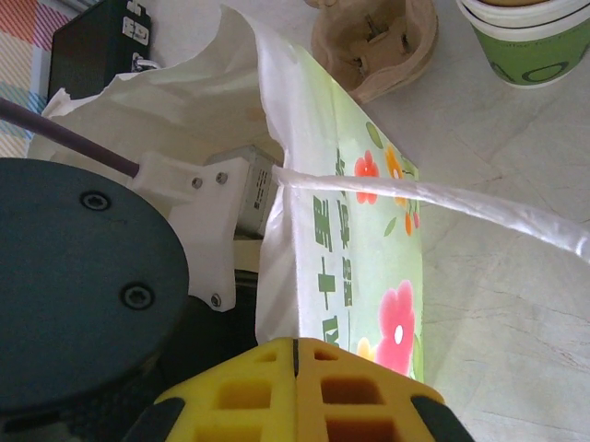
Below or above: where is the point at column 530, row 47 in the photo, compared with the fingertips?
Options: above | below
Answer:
above
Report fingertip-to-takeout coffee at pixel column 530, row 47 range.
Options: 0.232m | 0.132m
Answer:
0.232m
